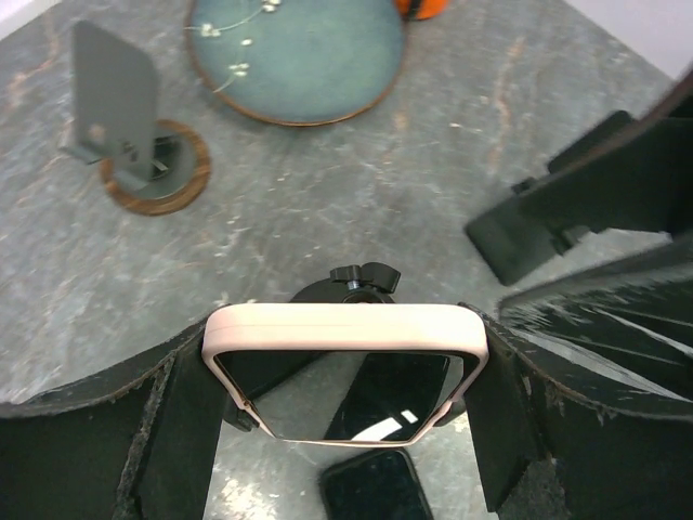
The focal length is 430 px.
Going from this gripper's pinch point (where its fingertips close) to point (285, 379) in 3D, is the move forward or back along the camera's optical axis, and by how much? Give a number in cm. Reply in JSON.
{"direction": "back", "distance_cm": 2.7}

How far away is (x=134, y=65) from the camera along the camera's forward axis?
0.271 meters

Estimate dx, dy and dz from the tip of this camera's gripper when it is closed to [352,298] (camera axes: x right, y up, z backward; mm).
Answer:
(2, 2, -47)

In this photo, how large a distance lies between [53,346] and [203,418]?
0.301 m

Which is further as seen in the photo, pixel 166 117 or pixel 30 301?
pixel 166 117

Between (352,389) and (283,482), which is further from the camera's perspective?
(283,482)

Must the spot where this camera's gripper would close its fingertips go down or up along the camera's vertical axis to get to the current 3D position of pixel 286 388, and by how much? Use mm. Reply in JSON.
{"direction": "down", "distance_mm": 20}

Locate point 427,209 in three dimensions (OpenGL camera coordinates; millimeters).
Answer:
(70, 49, -401)

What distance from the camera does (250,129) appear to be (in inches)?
15.85

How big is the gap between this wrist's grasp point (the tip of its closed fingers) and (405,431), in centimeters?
5.1

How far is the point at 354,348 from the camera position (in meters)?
0.107

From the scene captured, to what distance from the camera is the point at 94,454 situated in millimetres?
64

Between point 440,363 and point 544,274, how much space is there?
32.2cm

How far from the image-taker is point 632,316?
15.5 cm

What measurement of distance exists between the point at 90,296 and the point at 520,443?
1.178 ft

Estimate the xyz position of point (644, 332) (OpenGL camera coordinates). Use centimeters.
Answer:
(10.9, -2.6, -15.7)

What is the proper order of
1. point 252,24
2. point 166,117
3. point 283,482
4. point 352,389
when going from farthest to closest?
1. point 252,24
2. point 166,117
3. point 283,482
4. point 352,389

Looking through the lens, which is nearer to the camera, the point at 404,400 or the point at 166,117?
the point at 404,400

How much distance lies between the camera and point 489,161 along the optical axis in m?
0.423

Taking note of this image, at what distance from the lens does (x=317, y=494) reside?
326 mm

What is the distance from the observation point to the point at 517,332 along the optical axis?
0.185 meters

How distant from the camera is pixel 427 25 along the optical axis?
1.509 feet

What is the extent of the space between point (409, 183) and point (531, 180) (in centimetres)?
10.9

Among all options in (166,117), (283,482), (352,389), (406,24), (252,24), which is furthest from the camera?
(406,24)

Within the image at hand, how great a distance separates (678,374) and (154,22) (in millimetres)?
503

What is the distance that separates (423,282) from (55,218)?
0.323m

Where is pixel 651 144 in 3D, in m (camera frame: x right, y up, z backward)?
(0.140, 0.055, -0.197)
